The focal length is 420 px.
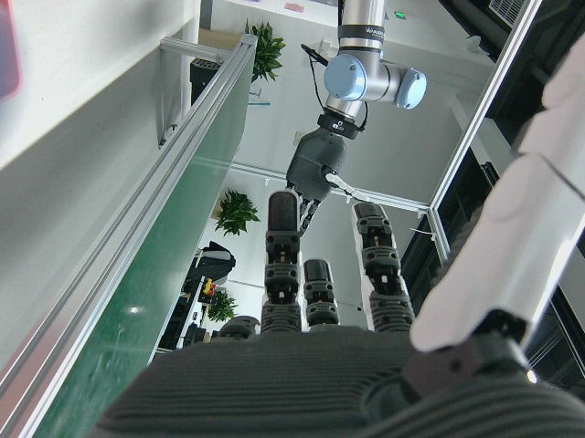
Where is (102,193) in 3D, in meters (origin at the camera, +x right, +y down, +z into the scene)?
(-0.375, -0.056, 0.832)

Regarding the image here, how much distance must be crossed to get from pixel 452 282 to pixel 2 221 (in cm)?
61.9

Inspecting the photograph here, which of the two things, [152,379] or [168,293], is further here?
[168,293]

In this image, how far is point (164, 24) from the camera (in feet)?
3.137

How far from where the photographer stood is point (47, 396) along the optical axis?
0.331m

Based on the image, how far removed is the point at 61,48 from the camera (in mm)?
586

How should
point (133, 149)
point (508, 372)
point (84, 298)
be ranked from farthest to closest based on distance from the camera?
point (133, 149) → point (84, 298) → point (508, 372)

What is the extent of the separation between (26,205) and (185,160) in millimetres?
228

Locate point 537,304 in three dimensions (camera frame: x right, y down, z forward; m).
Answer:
(0.042, 0.014, 0.073)

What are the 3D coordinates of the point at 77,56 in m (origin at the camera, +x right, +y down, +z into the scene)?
(-0.323, -0.248, 0.630)

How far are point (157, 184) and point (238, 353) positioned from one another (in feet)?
1.743

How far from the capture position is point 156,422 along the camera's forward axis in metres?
0.074

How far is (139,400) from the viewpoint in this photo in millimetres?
77

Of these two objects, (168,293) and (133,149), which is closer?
(168,293)

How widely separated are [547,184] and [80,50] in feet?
2.357

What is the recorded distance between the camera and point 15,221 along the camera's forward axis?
22.66 inches

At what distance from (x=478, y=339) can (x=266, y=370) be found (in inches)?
1.54

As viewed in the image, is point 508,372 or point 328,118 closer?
point 508,372

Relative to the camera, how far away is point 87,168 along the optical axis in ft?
2.448

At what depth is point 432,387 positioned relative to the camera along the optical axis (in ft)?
0.238

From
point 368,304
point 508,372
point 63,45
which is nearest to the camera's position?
point 508,372

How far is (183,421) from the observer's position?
0.073 metres

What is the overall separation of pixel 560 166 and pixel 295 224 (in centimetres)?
14.9
